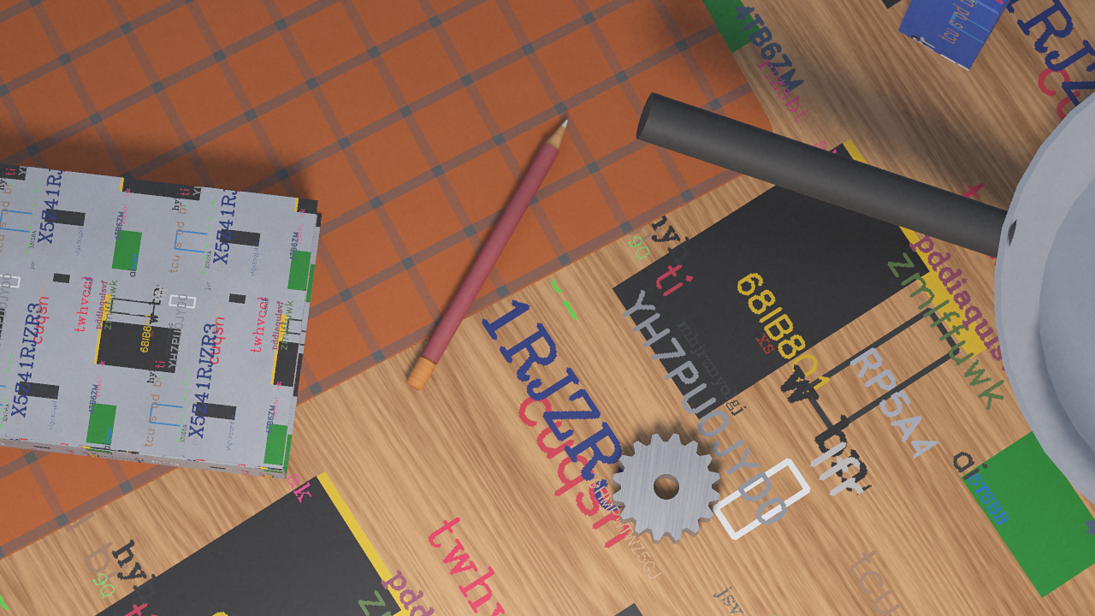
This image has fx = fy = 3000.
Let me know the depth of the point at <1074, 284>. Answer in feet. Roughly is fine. Measured from the camera, the point at <1074, 284> is 4 feet away.
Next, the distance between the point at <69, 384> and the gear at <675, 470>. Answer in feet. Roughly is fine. A string stretched from the point at <69, 384> to the gear at <675, 470> would measure 1 foot.
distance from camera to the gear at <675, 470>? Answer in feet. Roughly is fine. Along the camera's viewing axis, the gear at <675, 470> is 4 feet out.
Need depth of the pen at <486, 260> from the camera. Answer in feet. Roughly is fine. From the lens, the pen at <486, 260> is about 4 feet away.
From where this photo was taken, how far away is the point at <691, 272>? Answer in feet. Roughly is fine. The depth of the point at <691, 272> is 4 feet.
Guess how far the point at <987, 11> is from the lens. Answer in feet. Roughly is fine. In this image, the depth of the point at <987, 11> is roughly 4 feet.
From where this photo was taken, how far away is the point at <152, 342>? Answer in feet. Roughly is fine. Looking through the camera, the point at <152, 342> is about 4 feet away.
